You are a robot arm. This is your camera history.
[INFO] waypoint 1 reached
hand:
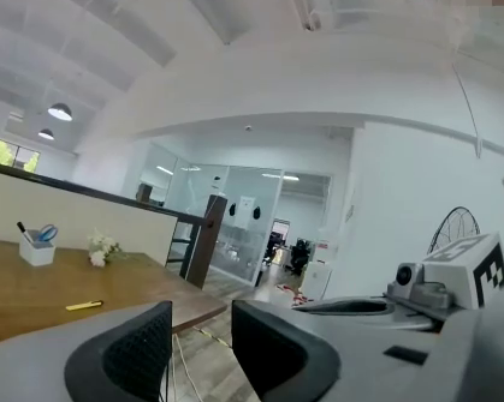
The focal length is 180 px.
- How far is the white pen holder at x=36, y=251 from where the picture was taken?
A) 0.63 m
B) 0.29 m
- B
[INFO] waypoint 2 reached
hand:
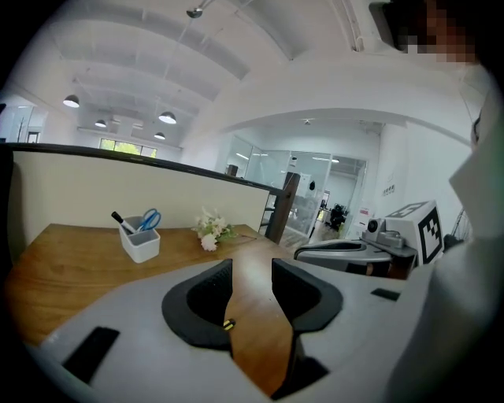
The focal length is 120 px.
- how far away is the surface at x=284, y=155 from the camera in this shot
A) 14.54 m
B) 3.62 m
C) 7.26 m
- B
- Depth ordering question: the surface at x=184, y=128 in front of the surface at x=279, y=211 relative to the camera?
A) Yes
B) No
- B
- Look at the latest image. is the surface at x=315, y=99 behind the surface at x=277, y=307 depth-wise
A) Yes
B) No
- A
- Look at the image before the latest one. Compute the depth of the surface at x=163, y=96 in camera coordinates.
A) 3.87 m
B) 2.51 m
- B
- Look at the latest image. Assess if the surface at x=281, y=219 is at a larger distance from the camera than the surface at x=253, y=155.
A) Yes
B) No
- B
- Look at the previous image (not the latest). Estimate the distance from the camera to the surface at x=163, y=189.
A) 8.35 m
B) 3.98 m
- B
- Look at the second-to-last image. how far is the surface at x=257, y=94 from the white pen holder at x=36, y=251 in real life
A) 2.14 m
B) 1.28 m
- A
